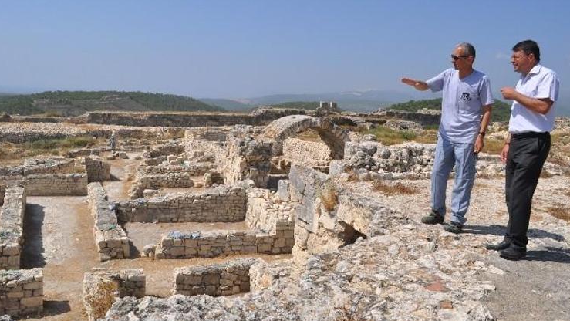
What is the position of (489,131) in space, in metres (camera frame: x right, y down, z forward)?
(12.04, -1.70, 29.45)

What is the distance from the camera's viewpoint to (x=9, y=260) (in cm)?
917

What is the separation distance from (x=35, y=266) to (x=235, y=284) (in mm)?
4157

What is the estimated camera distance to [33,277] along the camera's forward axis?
747 cm

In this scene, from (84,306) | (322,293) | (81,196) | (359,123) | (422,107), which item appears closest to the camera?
(322,293)

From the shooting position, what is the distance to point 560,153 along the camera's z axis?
16.2 meters

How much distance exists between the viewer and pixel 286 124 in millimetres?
16596

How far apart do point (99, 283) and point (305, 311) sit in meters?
4.61

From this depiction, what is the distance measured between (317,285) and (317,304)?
11.0 inches

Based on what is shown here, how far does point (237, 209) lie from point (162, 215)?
1.96m

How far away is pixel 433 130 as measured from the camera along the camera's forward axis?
32.4m

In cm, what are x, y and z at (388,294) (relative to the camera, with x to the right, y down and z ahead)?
(78, 100, 375)

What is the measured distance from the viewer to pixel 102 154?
2602cm

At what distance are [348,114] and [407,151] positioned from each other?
3002 cm

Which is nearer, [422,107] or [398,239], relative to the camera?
[398,239]

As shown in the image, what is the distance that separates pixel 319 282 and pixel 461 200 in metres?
1.85

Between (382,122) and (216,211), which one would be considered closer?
(216,211)

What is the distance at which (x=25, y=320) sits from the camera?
7.31m

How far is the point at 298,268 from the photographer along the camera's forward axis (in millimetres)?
4811

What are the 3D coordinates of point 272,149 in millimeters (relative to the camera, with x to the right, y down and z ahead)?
(-384, -347, 15532)

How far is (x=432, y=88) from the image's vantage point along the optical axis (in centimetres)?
535

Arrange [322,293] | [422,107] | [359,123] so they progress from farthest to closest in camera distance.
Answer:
[422,107]
[359,123]
[322,293]

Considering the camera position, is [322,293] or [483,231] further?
[483,231]
